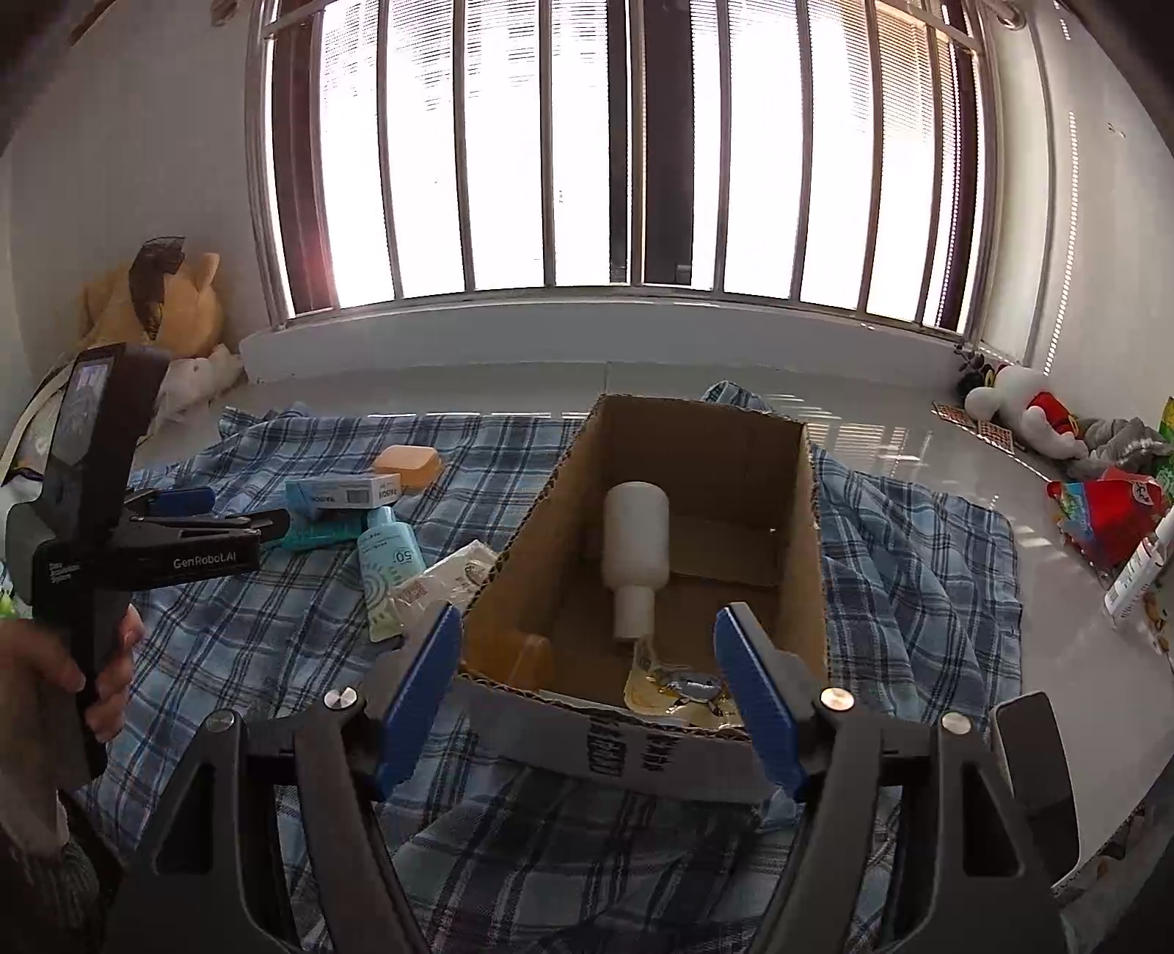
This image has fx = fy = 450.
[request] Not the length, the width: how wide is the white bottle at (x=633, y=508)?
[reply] 1.4 in.
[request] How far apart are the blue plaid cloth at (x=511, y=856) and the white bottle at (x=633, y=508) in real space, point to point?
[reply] 7.7 in.
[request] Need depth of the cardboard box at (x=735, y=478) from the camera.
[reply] 11.6 in.
